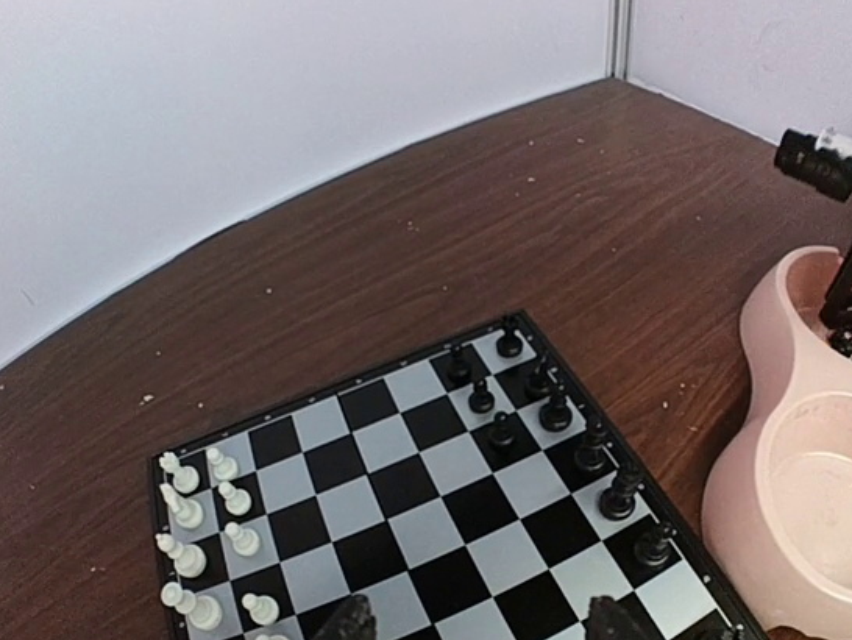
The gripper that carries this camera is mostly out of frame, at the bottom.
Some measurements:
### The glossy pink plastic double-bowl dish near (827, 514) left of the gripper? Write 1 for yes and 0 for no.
0

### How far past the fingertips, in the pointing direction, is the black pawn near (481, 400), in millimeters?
209

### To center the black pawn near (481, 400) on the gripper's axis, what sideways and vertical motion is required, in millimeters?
left: 1 / down: 69

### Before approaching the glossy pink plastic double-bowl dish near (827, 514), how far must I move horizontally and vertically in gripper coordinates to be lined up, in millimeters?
right: 206 / down: 108

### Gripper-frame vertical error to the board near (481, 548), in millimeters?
down: 112

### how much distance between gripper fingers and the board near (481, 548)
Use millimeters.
171

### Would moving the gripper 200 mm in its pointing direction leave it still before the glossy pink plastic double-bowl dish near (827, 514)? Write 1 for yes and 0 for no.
0

